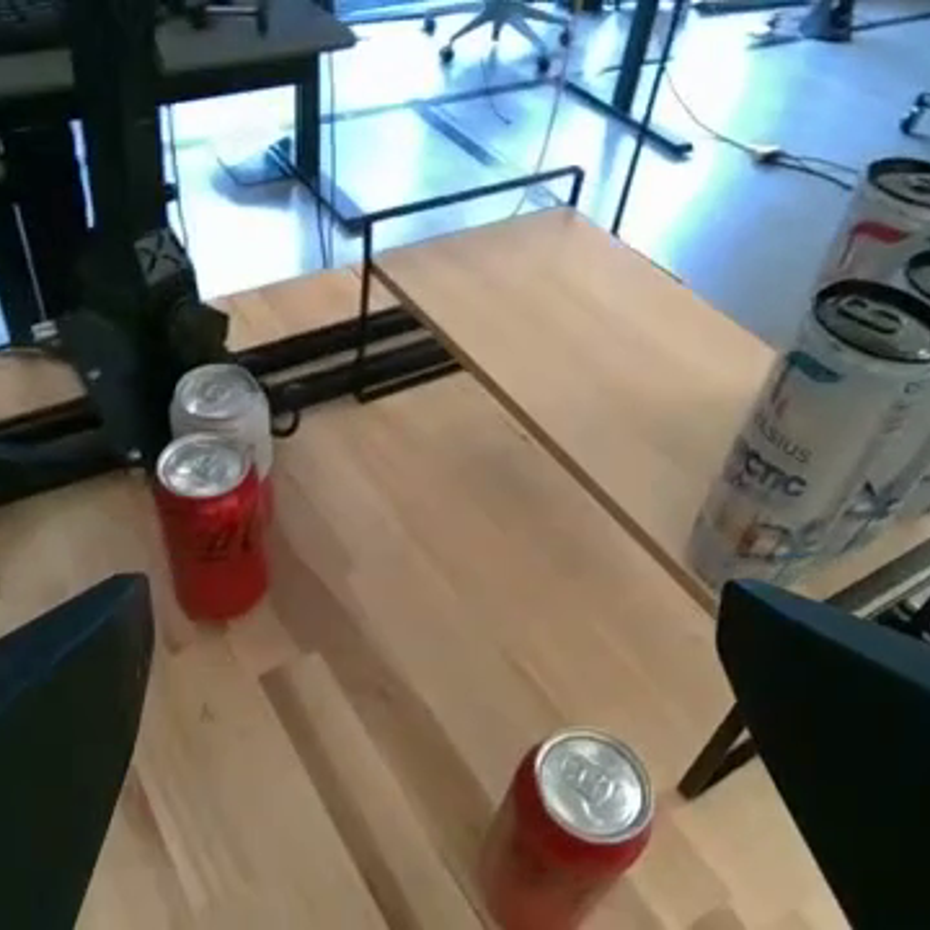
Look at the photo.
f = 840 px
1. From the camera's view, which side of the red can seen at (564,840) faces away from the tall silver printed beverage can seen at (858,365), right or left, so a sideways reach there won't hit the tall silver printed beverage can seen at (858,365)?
Left.
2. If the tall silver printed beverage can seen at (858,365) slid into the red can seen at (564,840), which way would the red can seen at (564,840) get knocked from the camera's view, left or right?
Left.
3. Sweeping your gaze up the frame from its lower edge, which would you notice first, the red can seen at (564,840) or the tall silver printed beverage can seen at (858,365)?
The red can.
